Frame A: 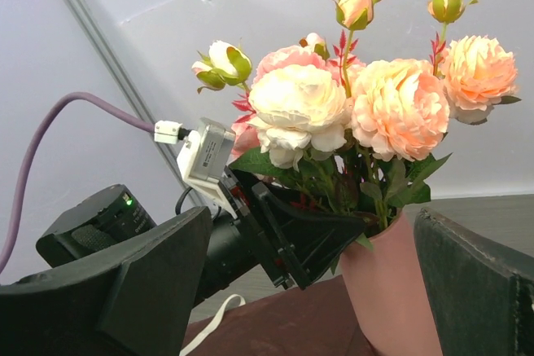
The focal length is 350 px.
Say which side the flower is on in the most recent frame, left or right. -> right
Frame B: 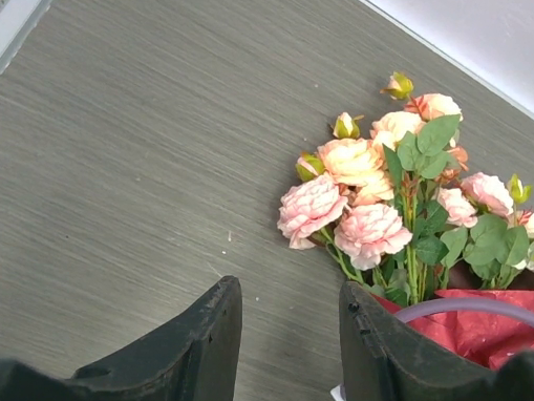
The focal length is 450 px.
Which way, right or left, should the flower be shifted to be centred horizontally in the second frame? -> left
